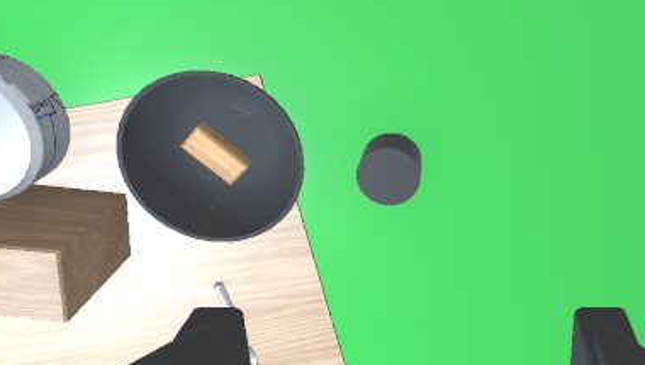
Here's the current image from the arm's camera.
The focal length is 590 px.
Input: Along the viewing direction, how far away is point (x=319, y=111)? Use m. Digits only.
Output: 0.376
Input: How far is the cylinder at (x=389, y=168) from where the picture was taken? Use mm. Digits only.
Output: 355
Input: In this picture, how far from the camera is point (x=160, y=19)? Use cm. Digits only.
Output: 37.2
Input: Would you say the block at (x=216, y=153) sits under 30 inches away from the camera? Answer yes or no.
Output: yes
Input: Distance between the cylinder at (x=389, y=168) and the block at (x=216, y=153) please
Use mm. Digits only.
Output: 106
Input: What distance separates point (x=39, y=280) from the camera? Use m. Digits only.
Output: 0.370
